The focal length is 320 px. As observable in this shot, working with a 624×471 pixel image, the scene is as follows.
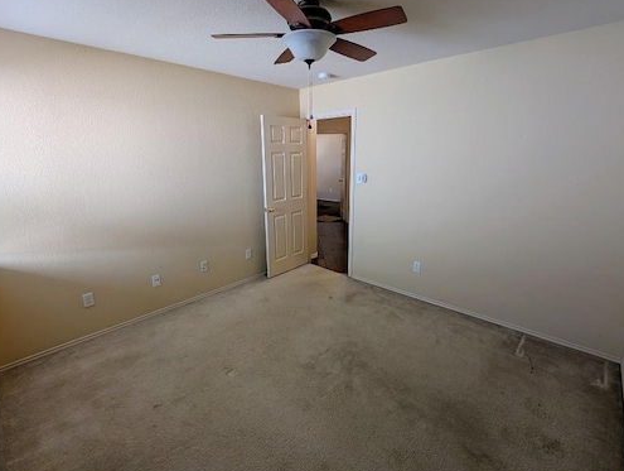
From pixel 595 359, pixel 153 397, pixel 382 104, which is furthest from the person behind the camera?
pixel 382 104

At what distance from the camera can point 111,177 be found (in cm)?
266

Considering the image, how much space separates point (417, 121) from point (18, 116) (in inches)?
126

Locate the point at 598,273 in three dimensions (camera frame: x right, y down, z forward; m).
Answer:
(2.11, 0.27, 2.41)

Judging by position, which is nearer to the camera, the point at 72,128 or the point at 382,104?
the point at 72,128

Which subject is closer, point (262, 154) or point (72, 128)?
point (72, 128)

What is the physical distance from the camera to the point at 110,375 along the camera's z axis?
229cm

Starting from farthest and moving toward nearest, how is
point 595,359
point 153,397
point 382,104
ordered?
point 382,104
point 595,359
point 153,397

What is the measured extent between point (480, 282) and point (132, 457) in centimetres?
291

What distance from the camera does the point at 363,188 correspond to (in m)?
3.66

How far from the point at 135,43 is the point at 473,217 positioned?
10.2 feet

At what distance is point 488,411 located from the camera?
2.00 m

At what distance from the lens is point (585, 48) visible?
2.19 metres

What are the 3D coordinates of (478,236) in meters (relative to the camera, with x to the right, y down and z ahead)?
(1.50, 0.01, 2.94)

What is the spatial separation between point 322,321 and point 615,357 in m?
2.24

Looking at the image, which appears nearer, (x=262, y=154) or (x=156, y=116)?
(x=156, y=116)

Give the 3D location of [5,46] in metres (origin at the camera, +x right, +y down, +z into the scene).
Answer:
(-2.01, -1.24, 2.04)

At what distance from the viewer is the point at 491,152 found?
2.72 meters

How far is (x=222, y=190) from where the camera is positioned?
11.4 feet

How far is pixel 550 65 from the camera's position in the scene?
7.66 ft

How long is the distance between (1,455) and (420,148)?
3.65 m

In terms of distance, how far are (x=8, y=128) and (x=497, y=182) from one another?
12.1 feet

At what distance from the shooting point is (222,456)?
171 centimetres
